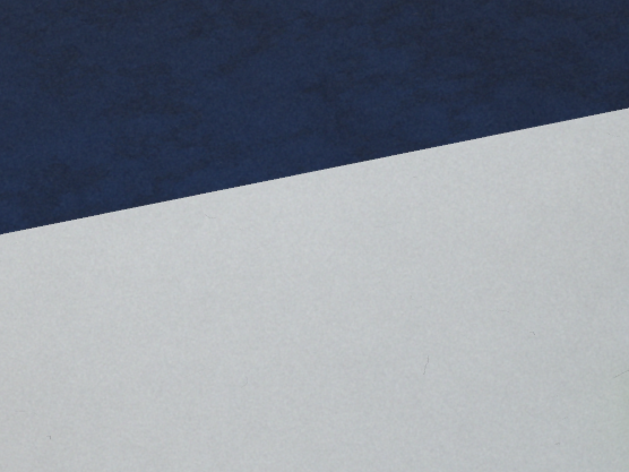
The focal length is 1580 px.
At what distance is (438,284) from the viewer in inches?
32.70

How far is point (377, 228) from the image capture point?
88.0cm

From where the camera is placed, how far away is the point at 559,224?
86.5 centimetres

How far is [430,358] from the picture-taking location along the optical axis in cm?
78.0

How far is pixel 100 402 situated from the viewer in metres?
0.777

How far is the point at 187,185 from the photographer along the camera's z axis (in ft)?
8.768

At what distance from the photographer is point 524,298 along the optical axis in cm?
81.3

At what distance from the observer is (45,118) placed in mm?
2918

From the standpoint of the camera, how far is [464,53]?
2.962m
